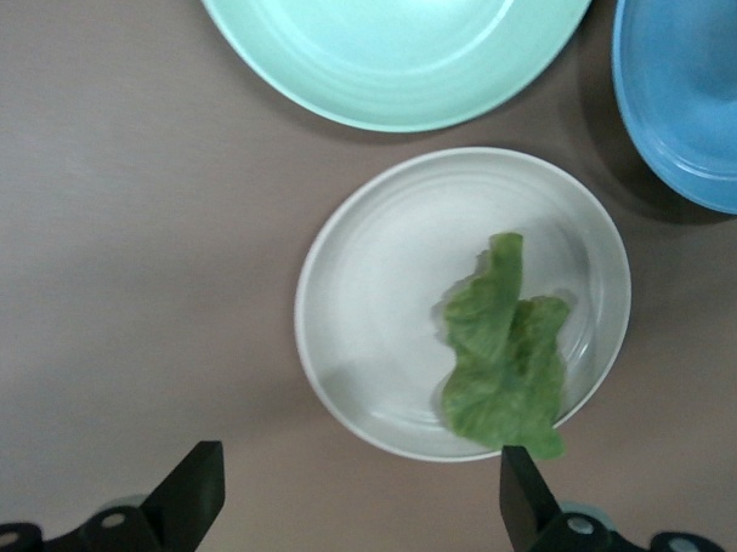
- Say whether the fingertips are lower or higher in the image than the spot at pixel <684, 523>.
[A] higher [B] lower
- A
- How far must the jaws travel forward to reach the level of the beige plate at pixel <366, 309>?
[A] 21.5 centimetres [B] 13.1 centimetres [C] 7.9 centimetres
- B
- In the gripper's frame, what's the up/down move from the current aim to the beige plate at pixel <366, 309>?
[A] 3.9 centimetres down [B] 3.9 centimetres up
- B
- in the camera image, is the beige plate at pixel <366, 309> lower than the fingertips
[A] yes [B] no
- B
